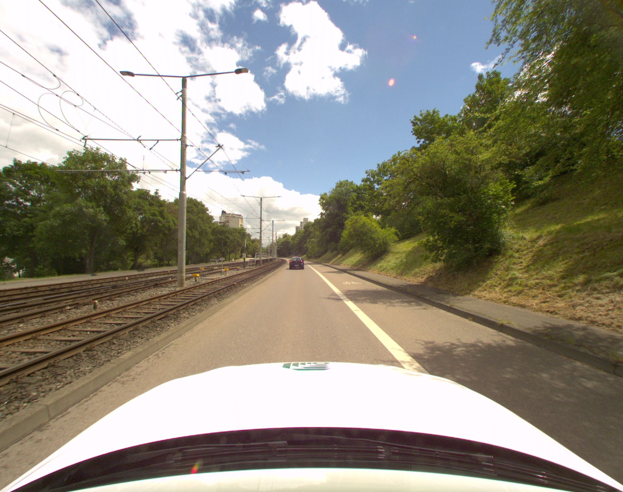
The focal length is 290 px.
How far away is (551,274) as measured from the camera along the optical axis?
788 centimetres

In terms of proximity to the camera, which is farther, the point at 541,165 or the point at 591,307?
the point at 591,307

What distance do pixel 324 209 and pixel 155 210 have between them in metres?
33.9

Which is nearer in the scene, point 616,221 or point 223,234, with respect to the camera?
point 616,221

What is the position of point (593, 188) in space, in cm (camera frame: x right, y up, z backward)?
(1443, 291, -1530)

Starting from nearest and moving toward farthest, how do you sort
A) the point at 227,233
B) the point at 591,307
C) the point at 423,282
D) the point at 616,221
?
1. the point at 591,307
2. the point at 616,221
3. the point at 423,282
4. the point at 227,233

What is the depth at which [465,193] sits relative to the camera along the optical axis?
12.9 meters

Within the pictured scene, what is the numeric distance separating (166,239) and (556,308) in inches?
1491

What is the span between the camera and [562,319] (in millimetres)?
6015

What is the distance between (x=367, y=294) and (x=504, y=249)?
5.42 m

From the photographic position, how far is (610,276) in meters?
6.51

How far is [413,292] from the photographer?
10.4 meters

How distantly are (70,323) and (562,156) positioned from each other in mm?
11100

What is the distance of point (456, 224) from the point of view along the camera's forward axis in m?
12.1

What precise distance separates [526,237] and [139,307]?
44.9 ft

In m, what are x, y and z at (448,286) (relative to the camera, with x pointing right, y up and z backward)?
(5.22, -1.56, -11.13)

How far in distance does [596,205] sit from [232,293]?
15776 mm

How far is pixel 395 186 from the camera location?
1311 centimetres

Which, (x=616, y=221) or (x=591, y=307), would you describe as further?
(x=616, y=221)

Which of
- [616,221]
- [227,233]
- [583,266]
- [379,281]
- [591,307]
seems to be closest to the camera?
[591,307]

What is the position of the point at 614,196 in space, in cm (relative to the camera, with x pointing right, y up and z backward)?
(1274, 204, -1257)

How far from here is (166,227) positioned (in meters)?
30.5

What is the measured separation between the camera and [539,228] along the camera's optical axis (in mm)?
12363
